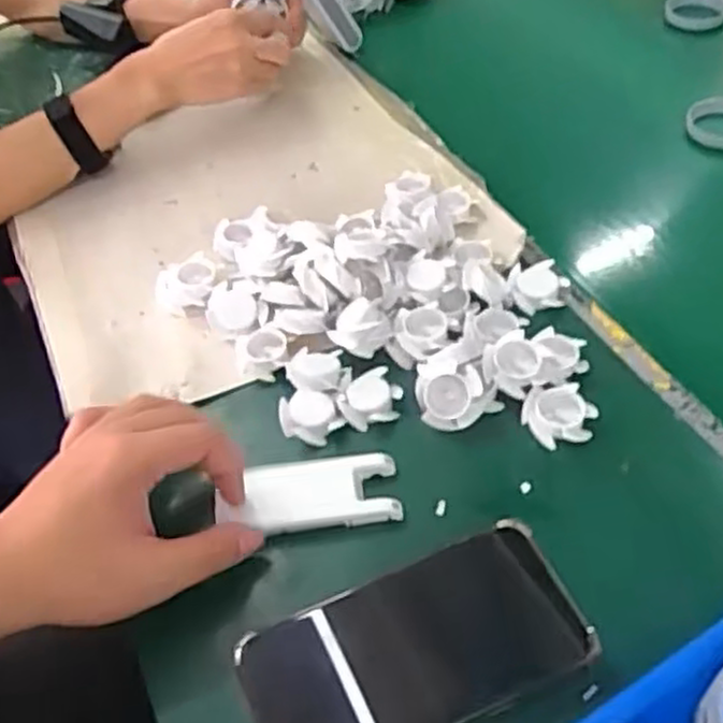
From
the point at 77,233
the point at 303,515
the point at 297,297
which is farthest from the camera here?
the point at 77,233

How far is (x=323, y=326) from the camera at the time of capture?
0.530 meters

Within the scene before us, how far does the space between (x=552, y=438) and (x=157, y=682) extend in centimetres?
25.3

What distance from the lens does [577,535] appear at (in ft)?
1.449

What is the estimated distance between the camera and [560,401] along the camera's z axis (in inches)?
19.00

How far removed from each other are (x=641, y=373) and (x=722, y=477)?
3.32 inches

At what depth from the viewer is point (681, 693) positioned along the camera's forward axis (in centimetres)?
36.1

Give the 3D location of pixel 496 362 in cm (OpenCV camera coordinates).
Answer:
(8.2, 0.0, 48.9)

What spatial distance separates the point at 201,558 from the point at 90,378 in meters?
0.202

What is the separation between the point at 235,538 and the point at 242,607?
0.043 meters

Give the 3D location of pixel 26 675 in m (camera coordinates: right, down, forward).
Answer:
(-0.182, 0.170, 0.434)

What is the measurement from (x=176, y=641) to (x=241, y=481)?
0.089 metres

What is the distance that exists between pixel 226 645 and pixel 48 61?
73.8 cm

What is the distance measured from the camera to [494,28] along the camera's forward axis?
1.088 meters

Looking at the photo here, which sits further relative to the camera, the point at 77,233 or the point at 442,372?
the point at 77,233

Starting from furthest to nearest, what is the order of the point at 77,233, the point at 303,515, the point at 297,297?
the point at 77,233 > the point at 297,297 > the point at 303,515

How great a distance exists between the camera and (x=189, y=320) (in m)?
0.569

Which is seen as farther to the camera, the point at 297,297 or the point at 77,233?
the point at 77,233

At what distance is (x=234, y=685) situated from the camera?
15.73 inches

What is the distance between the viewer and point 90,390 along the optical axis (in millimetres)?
545

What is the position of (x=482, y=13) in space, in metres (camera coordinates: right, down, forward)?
(0.165, -0.475, 1.075)

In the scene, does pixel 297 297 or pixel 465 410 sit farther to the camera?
pixel 297 297

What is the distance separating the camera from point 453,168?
0.652 meters
